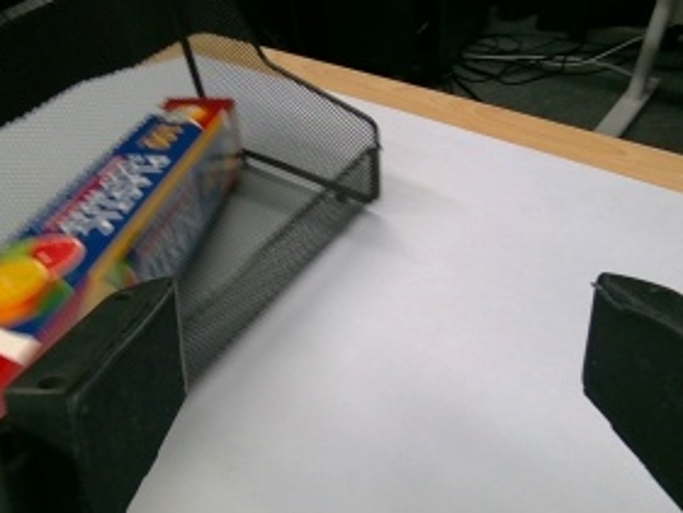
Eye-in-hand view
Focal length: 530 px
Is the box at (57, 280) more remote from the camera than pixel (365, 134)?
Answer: nope
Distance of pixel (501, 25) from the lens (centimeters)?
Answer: roughly 208.2 centimeters
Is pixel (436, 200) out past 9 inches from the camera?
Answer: yep
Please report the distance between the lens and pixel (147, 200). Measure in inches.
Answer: roughly 10.8 inches
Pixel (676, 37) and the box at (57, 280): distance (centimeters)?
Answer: roughly 220.7 centimeters
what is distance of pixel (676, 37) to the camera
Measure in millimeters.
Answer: roughly 1839 millimeters
